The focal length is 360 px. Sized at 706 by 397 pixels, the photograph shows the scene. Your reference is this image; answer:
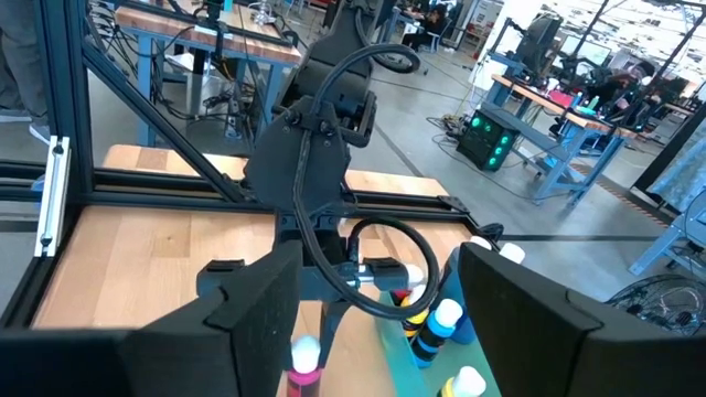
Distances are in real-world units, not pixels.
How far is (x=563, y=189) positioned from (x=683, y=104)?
2.310 meters

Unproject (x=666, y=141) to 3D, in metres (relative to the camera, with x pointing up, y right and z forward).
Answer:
(0.711, 4.168, 4.688)

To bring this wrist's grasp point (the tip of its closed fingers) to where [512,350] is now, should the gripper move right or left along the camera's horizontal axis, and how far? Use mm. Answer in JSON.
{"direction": "right", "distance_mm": 25}

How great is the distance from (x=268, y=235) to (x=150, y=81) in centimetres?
137.4

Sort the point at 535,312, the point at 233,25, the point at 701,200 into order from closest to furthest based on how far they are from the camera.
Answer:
the point at 535,312
the point at 233,25
the point at 701,200

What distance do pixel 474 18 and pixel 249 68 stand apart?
4470 millimetres

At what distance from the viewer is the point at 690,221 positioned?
251.7 cm

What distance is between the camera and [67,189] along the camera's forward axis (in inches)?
19.19

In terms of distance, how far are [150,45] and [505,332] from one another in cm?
180.1

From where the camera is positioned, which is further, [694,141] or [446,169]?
[694,141]

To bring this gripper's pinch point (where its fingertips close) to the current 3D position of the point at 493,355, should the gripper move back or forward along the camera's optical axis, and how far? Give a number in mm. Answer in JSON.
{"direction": "back", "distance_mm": 23}

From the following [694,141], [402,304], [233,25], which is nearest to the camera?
[402,304]

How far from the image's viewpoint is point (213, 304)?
0.217ft

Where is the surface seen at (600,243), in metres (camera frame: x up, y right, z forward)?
(-0.402, 2.112, 3.008)

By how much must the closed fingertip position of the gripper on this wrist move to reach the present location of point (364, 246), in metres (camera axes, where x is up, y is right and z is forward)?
(-0.072, 0.013, 0.531)

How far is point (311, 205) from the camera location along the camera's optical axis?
9.37 inches

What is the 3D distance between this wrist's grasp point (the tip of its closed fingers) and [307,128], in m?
0.145

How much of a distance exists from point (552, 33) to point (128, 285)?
14.240 feet

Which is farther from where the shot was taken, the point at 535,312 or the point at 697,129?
the point at 697,129

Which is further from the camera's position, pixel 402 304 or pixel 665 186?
pixel 665 186

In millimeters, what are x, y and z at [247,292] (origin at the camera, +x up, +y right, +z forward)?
(-19, -20, 71)

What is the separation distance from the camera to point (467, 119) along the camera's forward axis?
13.976 feet

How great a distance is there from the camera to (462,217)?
0.810m

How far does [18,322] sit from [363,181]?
0.622 m

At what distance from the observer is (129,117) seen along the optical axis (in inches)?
86.07

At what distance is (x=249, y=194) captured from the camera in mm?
616

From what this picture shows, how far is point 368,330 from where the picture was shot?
48.8 centimetres
